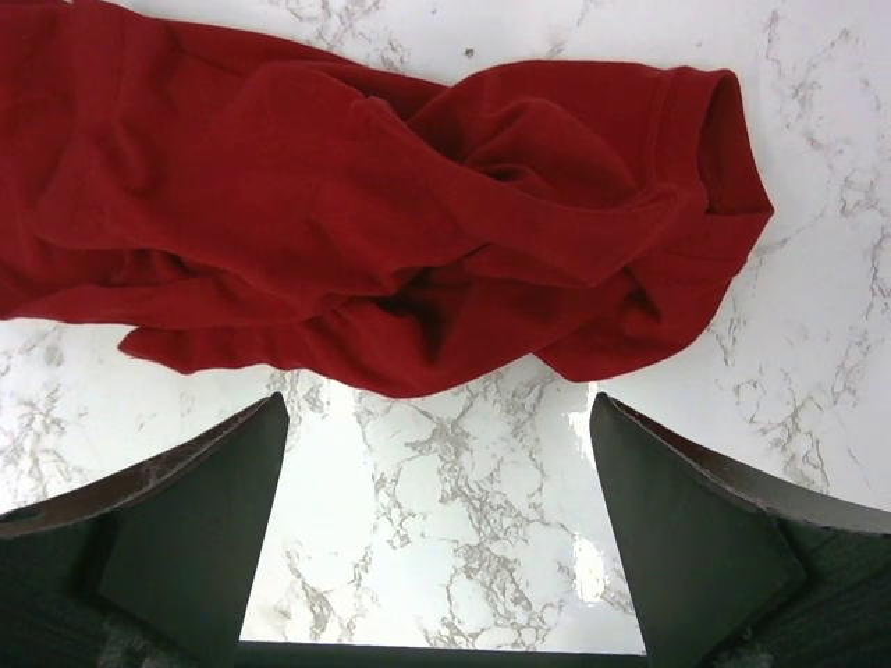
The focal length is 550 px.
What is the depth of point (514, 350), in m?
0.25
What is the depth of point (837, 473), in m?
0.26
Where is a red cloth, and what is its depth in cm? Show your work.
Pixel: (248, 198)
Edge pixels: (355, 384), (389, 74)
Apparent span = √((389 - 355)² + (384 - 74)²) = 312 px
True span ≈ 15.1 cm
Distance = focal length · true span / apparent span = 550 · 15.1 / 312 = 26.6 cm
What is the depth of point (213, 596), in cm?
10.3
